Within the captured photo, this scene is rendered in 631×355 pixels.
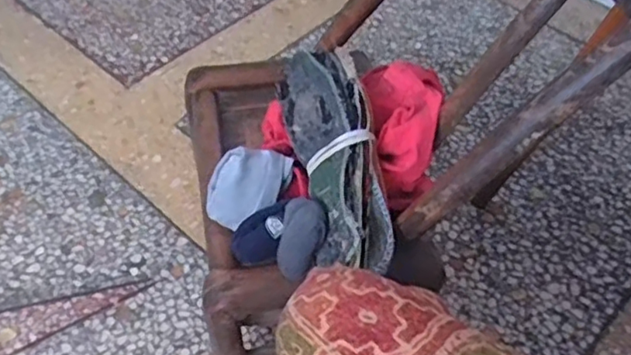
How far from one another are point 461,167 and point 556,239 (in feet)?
1.826

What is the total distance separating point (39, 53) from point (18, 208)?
413 mm

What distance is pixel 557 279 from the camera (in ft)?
3.316

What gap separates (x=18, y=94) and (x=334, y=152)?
0.863 m

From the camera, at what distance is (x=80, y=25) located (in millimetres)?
1382

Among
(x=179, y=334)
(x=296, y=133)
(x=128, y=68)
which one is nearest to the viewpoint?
(x=296, y=133)

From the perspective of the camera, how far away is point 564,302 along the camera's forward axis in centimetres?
98.5

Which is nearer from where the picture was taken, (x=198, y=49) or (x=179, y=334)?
(x=179, y=334)

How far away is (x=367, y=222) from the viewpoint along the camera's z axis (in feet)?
2.090

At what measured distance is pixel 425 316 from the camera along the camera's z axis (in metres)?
0.428

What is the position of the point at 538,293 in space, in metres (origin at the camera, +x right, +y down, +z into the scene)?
(0.359, 0.187, 0.996)

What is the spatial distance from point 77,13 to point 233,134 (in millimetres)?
790

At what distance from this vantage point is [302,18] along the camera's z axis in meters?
1.396

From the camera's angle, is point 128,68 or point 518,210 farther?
point 128,68

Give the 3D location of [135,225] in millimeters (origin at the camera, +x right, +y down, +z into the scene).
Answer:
(-305, 81, 1047)

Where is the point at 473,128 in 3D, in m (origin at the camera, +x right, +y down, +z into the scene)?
(0.308, -0.096, 1.209)

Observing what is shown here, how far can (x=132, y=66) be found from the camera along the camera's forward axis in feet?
4.321

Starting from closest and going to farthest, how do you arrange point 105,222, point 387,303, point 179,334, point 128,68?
point 387,303, point 179,334, point 105,222, point 128,68

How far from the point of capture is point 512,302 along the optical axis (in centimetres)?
98.3

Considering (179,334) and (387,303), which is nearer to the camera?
(387,303)

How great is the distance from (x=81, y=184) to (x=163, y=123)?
0.647ft

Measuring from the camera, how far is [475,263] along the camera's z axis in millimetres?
1025

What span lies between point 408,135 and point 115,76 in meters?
0.813
